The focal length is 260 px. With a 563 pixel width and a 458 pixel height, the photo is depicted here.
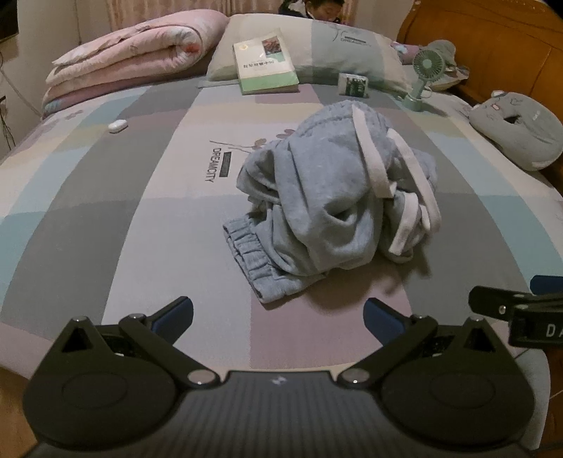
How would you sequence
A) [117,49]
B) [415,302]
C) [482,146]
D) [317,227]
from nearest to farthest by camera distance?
[317,227], [415,302], [482,146], [117,49]

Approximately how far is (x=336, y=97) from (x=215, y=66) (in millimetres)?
433

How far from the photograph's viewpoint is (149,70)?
777 millimetres

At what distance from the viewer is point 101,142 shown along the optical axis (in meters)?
0.512

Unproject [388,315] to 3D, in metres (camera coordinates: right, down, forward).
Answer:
(0.050, 0.035, 0.108)

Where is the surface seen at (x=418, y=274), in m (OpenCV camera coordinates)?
(0.172, 0.045, 0.286)

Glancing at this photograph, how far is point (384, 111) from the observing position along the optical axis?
2.018ft

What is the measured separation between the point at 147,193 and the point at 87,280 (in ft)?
0.549

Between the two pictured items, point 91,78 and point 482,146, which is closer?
point 482,146

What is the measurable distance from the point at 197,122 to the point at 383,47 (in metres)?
0.719

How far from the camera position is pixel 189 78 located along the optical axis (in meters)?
0.824

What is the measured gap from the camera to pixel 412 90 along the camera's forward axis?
24.91 inches

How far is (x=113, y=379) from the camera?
0.051 meters

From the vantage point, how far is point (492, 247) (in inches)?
12.31

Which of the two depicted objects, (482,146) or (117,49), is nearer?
(482,146)

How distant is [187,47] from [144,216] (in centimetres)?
77.3

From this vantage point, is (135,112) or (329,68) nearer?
(135,112)

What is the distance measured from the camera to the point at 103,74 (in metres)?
0.756

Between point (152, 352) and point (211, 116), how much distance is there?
604 mm

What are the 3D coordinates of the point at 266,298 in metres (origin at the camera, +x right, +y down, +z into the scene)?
(-0.011, 0.060, 0.255)

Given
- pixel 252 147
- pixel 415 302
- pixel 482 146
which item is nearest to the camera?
pixel 415 302

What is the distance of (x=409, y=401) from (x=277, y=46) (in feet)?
2.943

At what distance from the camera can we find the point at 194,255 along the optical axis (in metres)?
0.302
